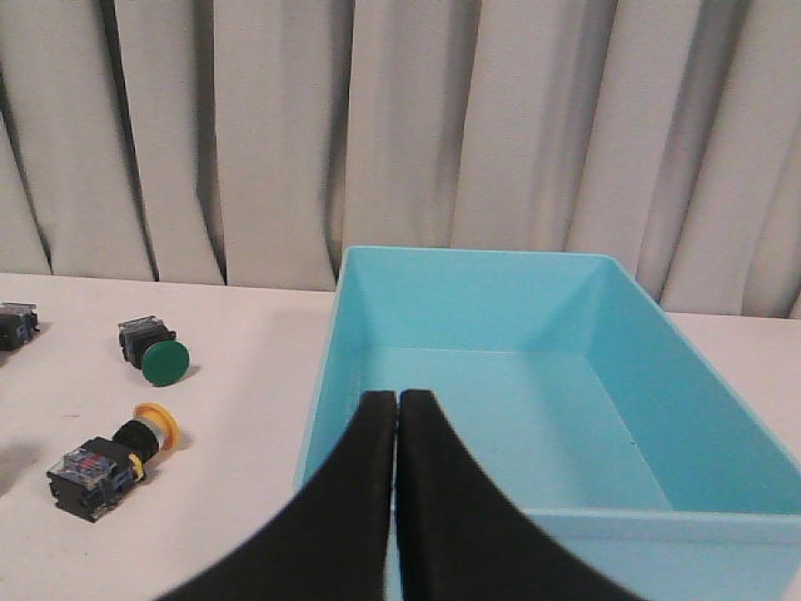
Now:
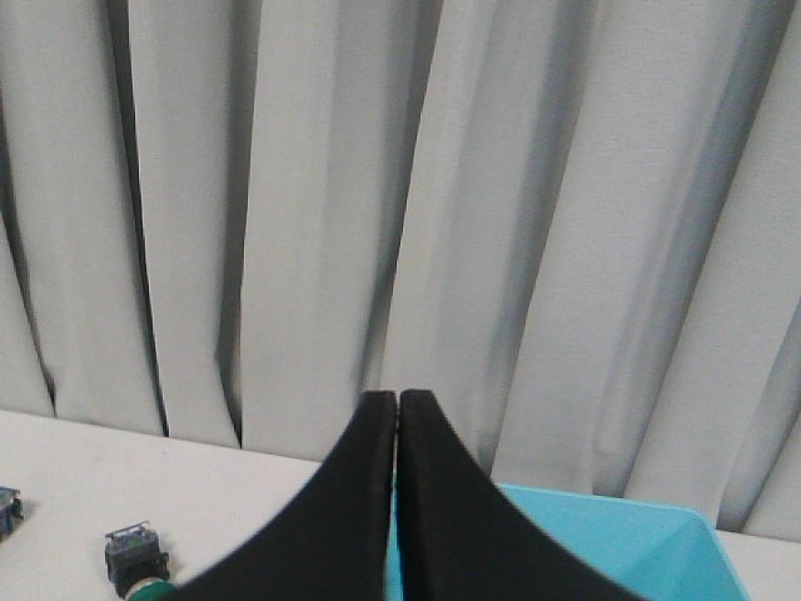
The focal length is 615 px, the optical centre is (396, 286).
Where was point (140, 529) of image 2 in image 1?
[148, 320]
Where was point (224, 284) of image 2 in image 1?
[200, 126]
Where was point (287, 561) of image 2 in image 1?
on the gripper
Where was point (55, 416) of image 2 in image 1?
[52, 273]
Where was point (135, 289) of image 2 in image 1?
[121, 137]
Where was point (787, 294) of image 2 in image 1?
[668, 87]
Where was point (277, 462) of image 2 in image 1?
[258, 294]
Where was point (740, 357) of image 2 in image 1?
[636, 148]
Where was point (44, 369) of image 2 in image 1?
[39, 230]
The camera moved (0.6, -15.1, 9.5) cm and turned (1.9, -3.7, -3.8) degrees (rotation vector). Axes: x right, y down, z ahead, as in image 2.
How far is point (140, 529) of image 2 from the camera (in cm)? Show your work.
In image 1: (148, 320)
Lens distortion: small
Corrected for the turn = (148, 320) rotated by (-1.9, 3.7, 3.8) degrees = (190, 325)
Disparity in y = 325 - 529 = -204 px
Pixels from centre = 325 - 286 = 39 px
Depth = (focal length × move down - pixels from centre × move ahead) / disparity = (615 × (-15.1) - 39 × 9.5) / (-204) = (-9286.5 - 370.5) / (-204) = -9657 / (-204) = 47.3 cm
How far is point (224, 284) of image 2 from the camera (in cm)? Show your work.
In image 1: (200, 126)
Lens distortion: small
Corrected for the turn = (200, 126) rotated by (-1.9, 3.7, 3.8) degrees = (254, 139)
Disparity in y = 139 - 284 = -145 px
Pixels from centre = 139 - 286 = -147 px
Depth = (focal length × move down - pixels from centre × move ahead) / disparity = (615 × (-15.1) - (-147) × 9.5) / (-145) = (-9286.5 - (-1396.5)) / (-145) = -7890 / (-145) = 54.4 cm
